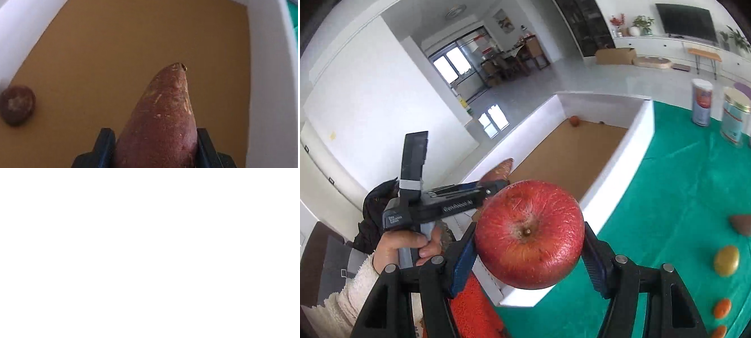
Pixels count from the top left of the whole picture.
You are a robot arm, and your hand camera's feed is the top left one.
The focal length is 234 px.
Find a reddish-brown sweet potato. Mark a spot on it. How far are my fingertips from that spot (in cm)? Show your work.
Where the fingertips would meet: at (151, 135), depth ≈ 13.1 cm
Reddish-brown sweet potato: at (155, 153), depth ≈ 9.3 cm
Forward = object depth - fingertip depth = 9.3 - 13.1 = -3.8 cm
Right of the fingertips ≈ 0.2 cm
Down from the fingertips ≈ -0.2 cm
Total distance = √(forward² + right² + down²) = √((-3.8)² + 0.2² + (-0.2)²) = 3.8 cm
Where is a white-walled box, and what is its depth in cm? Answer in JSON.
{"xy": [280, 59], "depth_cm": 22.8}
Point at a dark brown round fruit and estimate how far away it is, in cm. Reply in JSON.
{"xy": [17, 105], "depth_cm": 21.0}
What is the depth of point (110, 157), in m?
0.10
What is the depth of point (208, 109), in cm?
27.0
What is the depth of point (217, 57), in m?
0.32
